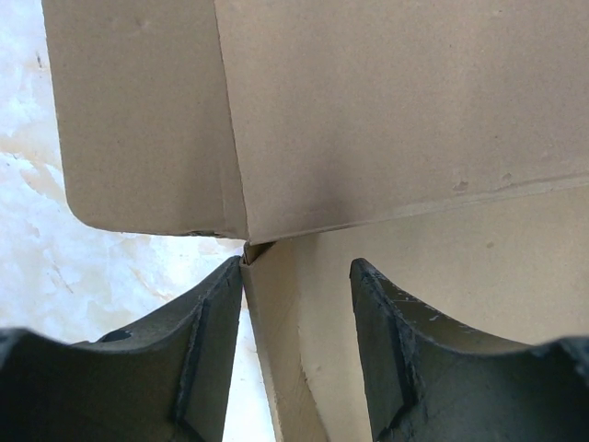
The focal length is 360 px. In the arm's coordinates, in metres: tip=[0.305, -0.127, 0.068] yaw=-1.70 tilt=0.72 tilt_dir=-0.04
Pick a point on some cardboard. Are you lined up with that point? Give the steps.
Cardboard: at (340, 112)
Going straight down, the gripper lands at: (309, 242)
Gap right in the picture ≈ 0.016 m
Gap up in the picture ≈ 0.058 m
Picture right, in the arm's axes = (cos(yaw), sin(yaw)) = (cos(-1.70), sin(-1.70)) = (-0.129, -0.992)
Picture up, in the arm's axes = (-sin(yaw), cos(yaw)) = (0.992, -0.129)
Move = gap right × picture right + gap up × picture up = 0.016 × (-0.129, -0.992) + 0.058 × (0.992, -0.129) = (0.055, -0.023) m
Target = tip + move = (0.305, -0.127) + (0.055, -0.023) = (0.360, -0.150) m
Length of the move = √(0.055² + (-0.023)²) = 0.060 m
Lined up (within 0.02 m)? 0.060 ≥ 0.02, so no
